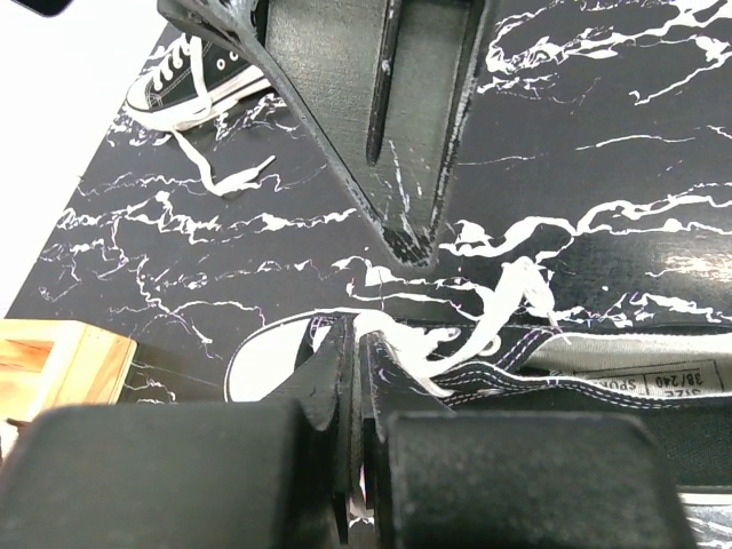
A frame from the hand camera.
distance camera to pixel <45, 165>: 20 inches
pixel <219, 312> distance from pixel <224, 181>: 5 inches
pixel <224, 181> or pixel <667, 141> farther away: pixel <224, 181>
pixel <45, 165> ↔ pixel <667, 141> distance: 24 inches
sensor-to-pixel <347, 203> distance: 12 inches
